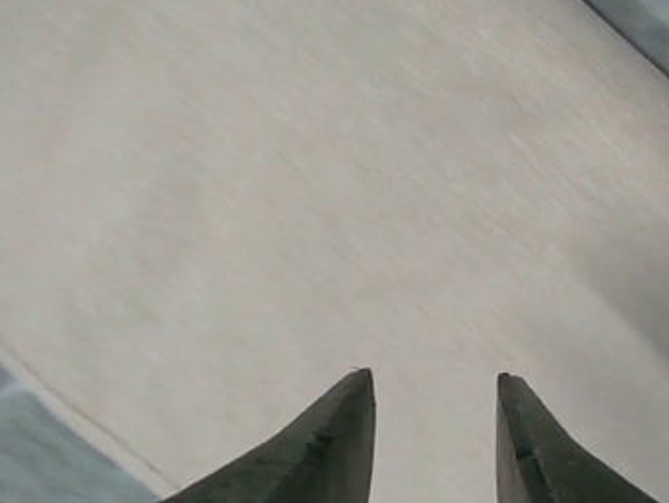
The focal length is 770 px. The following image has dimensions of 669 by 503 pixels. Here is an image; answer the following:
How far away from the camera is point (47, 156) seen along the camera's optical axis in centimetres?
27.8

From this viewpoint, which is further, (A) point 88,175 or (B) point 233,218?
(A) point 88,175

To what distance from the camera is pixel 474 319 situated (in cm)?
22.4

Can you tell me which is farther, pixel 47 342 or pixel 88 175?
pixel 47 342

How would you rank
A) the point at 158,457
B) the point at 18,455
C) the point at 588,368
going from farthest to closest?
1. the point at 18,455
2. the point at 158,457
3. the point at 588,368

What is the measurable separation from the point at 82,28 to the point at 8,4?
28 mm

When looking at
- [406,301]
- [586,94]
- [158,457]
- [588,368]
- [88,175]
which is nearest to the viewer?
[586,94]

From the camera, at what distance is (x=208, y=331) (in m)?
0.273

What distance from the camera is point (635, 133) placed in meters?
0.185

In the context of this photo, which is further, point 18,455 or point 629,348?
point 18,455

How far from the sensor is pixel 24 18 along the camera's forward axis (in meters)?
0.262

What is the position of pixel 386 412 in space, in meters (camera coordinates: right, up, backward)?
(0.017, -0.053, -0.250)

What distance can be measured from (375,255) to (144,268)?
88 mm

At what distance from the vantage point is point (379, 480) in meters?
0.262

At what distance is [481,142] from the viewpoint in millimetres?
206

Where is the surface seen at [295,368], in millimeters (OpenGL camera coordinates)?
(-13, -39, -261)

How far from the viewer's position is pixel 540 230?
20.6 centimetres

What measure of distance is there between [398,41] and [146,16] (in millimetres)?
81

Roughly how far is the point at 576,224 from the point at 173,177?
130mm

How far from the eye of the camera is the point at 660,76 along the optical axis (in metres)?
0.179

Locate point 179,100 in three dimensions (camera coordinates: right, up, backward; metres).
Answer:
(-0.046, 0.046, -0.246)

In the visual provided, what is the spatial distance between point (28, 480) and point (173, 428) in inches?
3.77

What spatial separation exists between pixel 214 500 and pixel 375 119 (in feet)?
0.485
